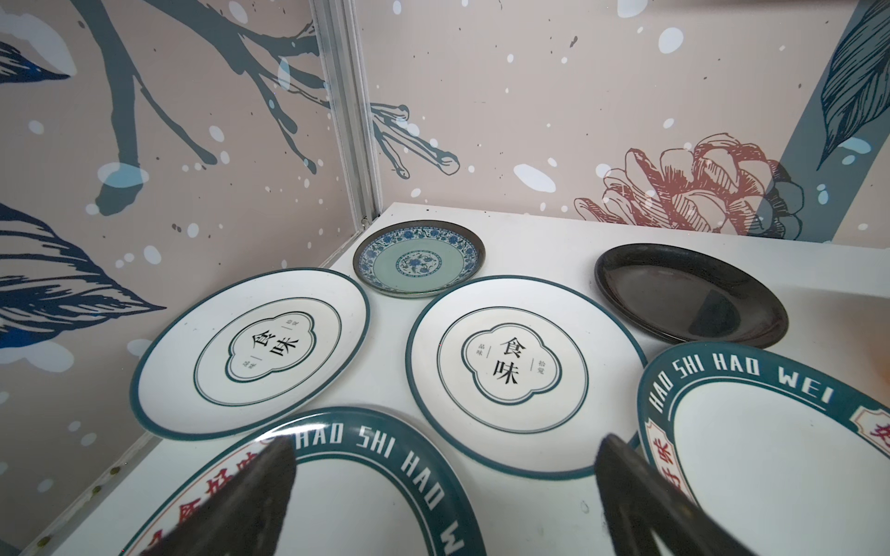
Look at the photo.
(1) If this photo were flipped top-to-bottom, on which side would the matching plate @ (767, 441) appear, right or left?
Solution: Right
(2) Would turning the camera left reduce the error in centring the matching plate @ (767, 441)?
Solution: No
